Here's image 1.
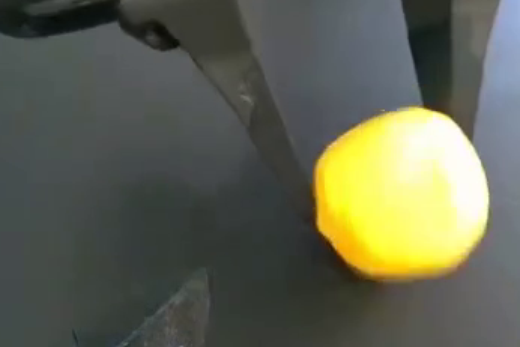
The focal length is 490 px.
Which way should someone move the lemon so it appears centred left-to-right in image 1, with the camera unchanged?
left

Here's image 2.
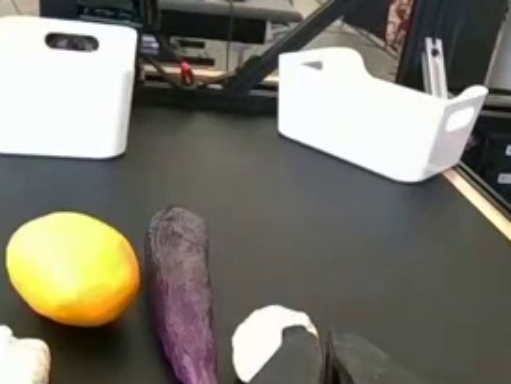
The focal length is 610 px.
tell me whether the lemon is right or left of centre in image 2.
left

